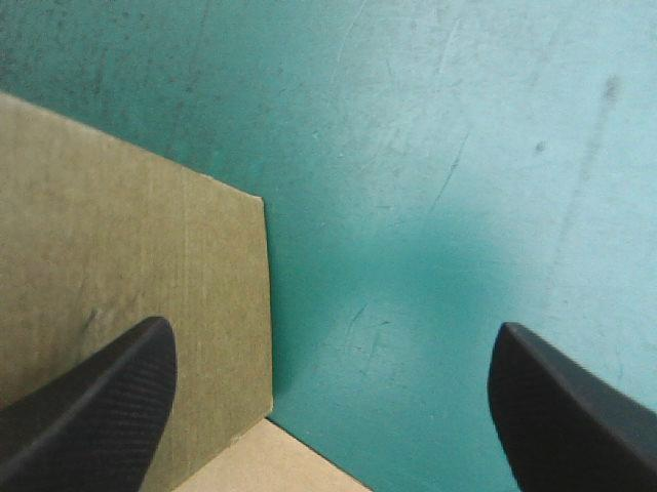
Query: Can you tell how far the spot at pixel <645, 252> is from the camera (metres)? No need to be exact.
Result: 0.22 metres
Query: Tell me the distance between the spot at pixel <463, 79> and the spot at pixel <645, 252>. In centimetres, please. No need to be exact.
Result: 11 centimetres
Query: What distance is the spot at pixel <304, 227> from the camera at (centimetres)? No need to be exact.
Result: 25 centimetres
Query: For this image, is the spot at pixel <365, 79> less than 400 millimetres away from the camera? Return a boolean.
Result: true
